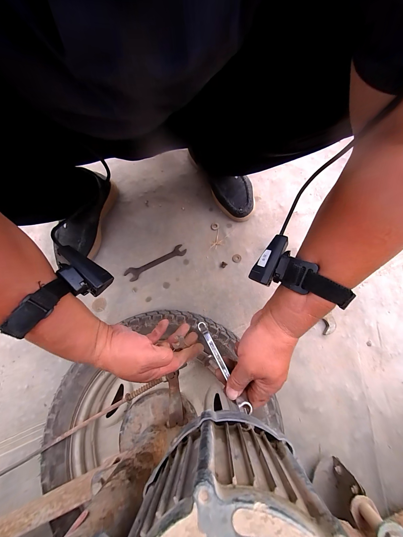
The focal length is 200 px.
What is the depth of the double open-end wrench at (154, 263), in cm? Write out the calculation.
Opposite edges: (124, 276), (181, 245)
Actual size across the view ~ 16.9 cm
Size in pixels = sqrt((181 - 124)**2 + (276 - 245)**2) = 65 px
Depth = focal length * actual size / size in pixels = 200 * 16.9 / 65 = 52.0 cm
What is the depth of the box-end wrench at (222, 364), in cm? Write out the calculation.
Opposite edges: (198, 323), (249, 414)
Actual size across the view ~ 15.3 cm
Size in pixels = sqrt((249 - 198)**2 + (414 - 323)**2) = 104 px
Depth = focal length * actual size / size in pixels = 200 * 15.3 / 104 = 29.4 cm
